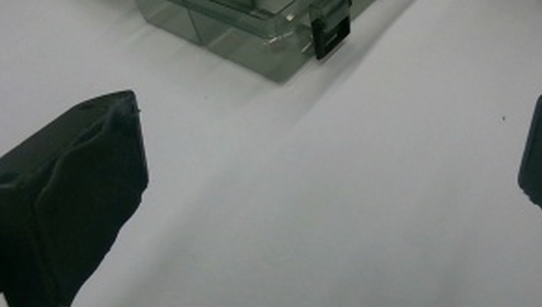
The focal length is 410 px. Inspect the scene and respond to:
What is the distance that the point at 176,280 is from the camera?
15.8cm

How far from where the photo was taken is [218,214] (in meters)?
0.172

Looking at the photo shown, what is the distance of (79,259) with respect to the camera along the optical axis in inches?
2.82

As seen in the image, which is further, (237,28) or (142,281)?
(237,28)

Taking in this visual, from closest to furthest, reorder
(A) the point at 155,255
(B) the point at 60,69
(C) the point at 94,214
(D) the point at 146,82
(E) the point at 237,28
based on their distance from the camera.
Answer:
(C) the point at 94,214
(A) the point at 155,255
(E) the point at 237,28
(D) the point at 146,82
(B) the point at 60,69

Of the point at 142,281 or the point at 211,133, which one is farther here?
the point at 211,133

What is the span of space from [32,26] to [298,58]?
0.212 metres

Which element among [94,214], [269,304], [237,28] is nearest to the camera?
[94,214]

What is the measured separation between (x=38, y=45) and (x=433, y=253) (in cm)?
28.1

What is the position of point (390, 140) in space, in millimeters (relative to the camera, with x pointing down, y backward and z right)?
(-6, -178, 54)

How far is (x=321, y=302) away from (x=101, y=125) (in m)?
0.099

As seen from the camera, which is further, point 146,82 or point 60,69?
point 60,69

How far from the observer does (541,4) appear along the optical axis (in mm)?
215

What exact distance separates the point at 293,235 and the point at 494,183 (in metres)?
0.083

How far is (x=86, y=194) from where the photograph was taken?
0.073m

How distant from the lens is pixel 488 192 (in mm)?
154

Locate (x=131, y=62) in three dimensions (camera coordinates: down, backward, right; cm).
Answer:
(-5.6, -25.2, -8.5)

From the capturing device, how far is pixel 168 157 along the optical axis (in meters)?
0.198

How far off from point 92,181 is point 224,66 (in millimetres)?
168

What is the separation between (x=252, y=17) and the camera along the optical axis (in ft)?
0.605

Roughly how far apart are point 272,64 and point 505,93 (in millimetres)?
114

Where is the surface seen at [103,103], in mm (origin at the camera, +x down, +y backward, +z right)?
(-10, -84, -34)

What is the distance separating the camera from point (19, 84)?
0.258 meters
